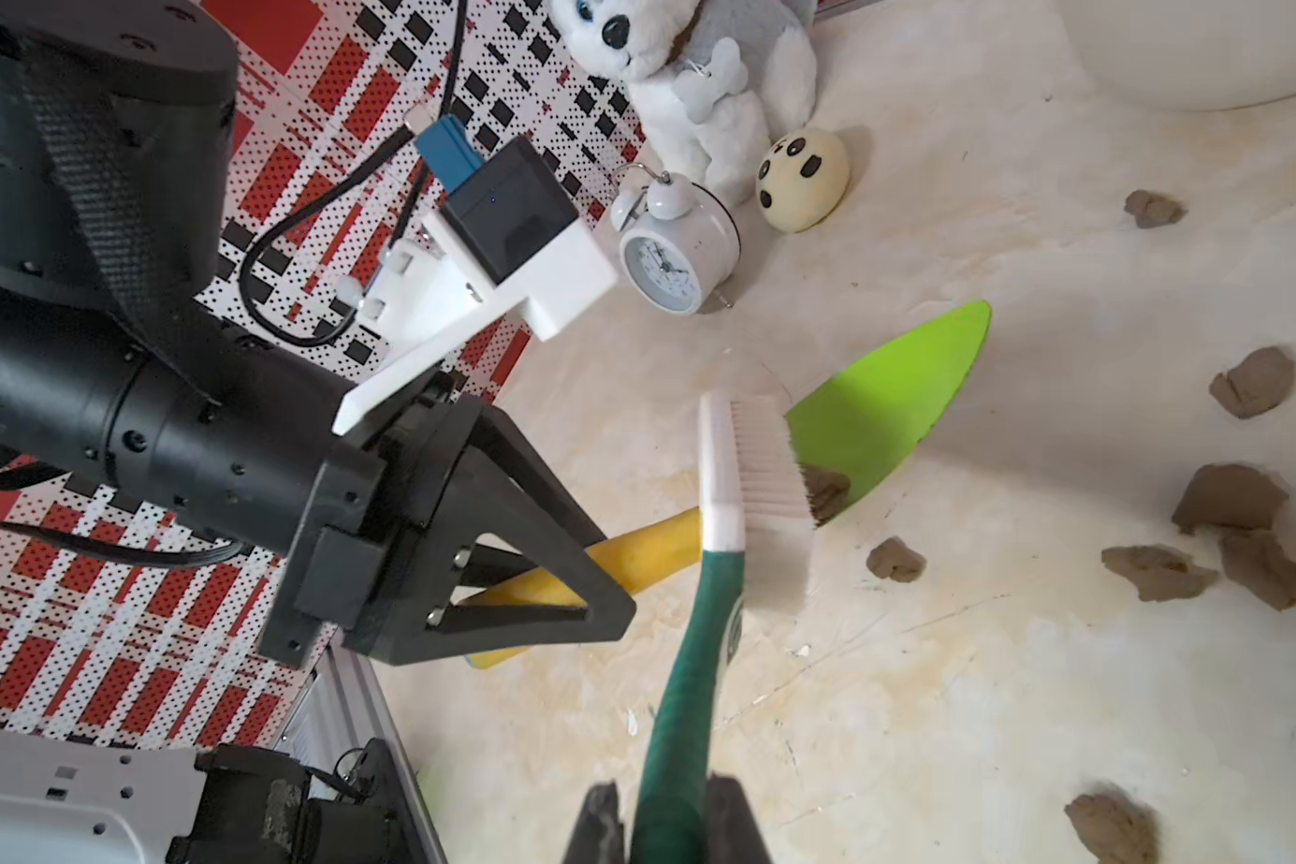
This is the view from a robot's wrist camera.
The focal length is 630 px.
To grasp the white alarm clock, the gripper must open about 9.4 cm.
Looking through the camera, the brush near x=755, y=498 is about 16.2 cm away.
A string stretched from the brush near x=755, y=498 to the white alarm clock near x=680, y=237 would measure 31.7 cm.
